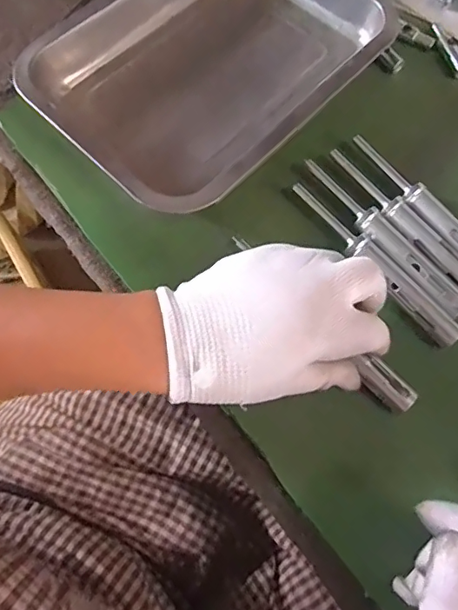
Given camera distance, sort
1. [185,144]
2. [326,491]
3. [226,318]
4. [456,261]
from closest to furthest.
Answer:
[226,318] < [326,491] < [456,261] < [185,144]

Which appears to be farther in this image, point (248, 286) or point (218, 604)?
point (218, 604)

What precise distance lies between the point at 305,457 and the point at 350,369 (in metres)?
0.058

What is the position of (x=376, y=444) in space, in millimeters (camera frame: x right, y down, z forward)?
(87, 81, 309)

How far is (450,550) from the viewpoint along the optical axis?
22.3cm

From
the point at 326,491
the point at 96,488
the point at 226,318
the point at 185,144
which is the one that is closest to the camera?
the point at 226,318

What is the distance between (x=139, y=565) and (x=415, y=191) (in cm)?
32.6

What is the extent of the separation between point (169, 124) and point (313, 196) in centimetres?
12.3

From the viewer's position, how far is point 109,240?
13.83 inches

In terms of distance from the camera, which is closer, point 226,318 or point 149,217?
point 226,318

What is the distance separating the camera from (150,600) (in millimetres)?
366

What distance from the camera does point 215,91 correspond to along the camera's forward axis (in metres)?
0.386

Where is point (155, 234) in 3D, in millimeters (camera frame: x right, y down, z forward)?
(-50, -49, 348)

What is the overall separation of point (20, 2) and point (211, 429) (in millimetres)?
389

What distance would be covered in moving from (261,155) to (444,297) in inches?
5.84

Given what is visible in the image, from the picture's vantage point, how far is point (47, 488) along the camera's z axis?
1.338ft

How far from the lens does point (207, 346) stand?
25.3cm

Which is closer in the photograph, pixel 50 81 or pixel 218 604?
pixel 50 81

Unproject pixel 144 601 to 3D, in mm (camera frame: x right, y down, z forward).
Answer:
(-56, 196, 355)

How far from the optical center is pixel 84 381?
10.41 inches

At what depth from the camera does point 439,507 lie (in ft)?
0.802

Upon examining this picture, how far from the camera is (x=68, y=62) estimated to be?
37.2 centimetres

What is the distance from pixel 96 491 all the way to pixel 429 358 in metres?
0.271
